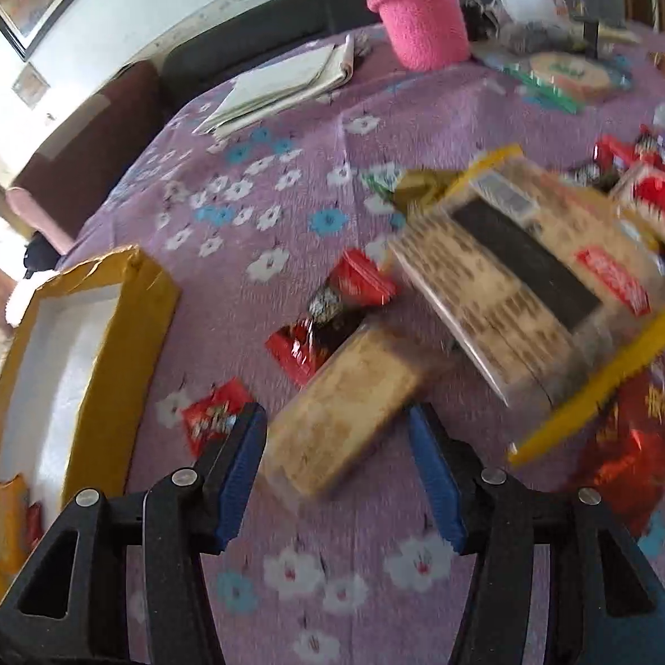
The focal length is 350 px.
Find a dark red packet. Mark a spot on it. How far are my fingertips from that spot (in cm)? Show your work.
Where the fingertips would meet: pixel (336, 416), depth: about 12.9 cm
Dark red packet: pixel (354, 288), depth: about 14.6 cm
Forward = object depth - fingertip depth = 14.6 - 12.9 = 1.7 cm
Right of the fingertips: about 0.8 cm
Down from the fingertips: about -5.0 cm
Total distance = sqrt(forward^2 + right^2 + down^2) = sqrt(1.7^2 + 0.8^2 + (-5.0)^2) = 5.3 cm
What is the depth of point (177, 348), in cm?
19.0
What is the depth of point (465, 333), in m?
0.089
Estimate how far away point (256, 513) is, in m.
0.125
